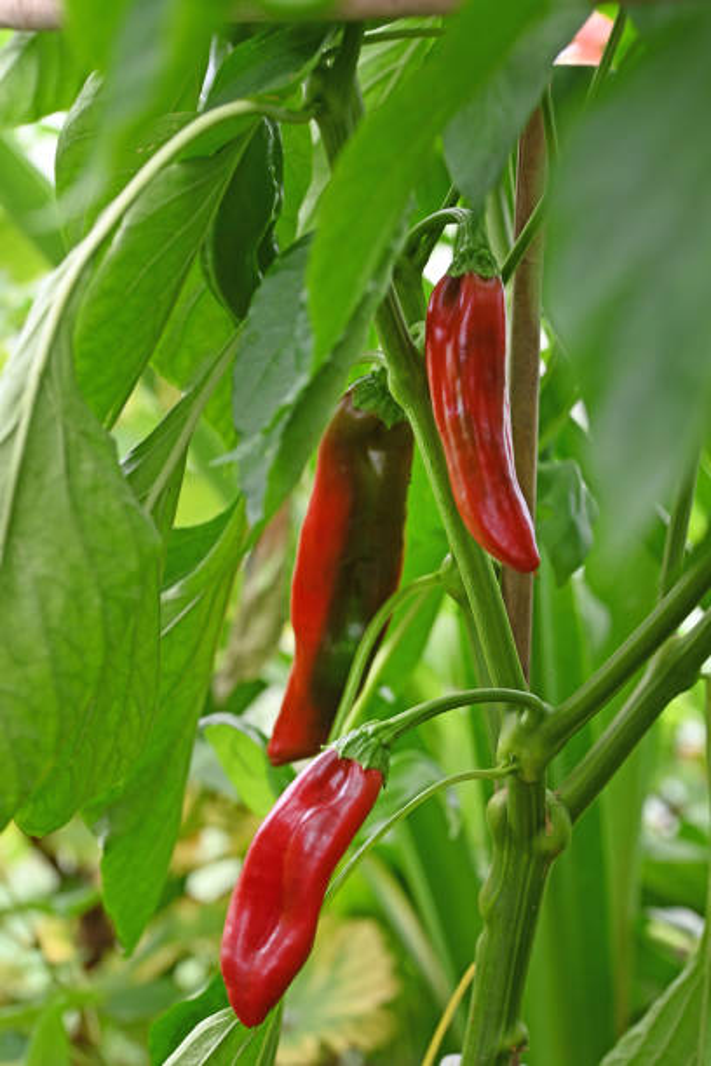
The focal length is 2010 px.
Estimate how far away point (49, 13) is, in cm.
47.8
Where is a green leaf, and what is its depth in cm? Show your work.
Pixel: (168, 739)
Edge pixels: (119, 937), (241, 506)
Size in pixels = √((241 - 119)² + (937 - 506)²) = 448 px
Physical size ≈ 13.2 cm
Distance = focal length × physical size / size in pixels = 2010 × 13.2 / 448 = 59.2 cm
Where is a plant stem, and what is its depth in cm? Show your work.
Pixel: (506, 674)
Edge pixels: (352, 89), (506, 1058)
Size in pixels = √((506 - 352)² + (1058 - 89)²) = 981 px
Physical size ≈ 25.6 cm
Distance = focal length × physical size / size in pixels = 2010 × 25.6 / 981 = 52.5 cm
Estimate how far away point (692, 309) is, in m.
0.320
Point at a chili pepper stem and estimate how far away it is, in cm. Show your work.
Pixel: (408, 812)
Edge pixels: (326, 892), (513, 765)
Size in pixels = √((513 - 326)² + (892 - 765)²) = 226 px
Physical size ≈ 5.7 cm
Distance = focal length × physical size / size in pixels = 2010 × 5.7 / 226 = 50.7 cm
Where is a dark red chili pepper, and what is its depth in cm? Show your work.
Pixel: (342, 568)
Edge pixels: (297, 756), (377, 415)
Size in pixels = √((377 - 297)² + (756 - 415)²) = 350 px
Physical size ≈ 10.2 cm
Distance = focal length × physical size / size in pixels = 2010 × 10.2 / 350 = 58.6 cm
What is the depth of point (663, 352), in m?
0.319
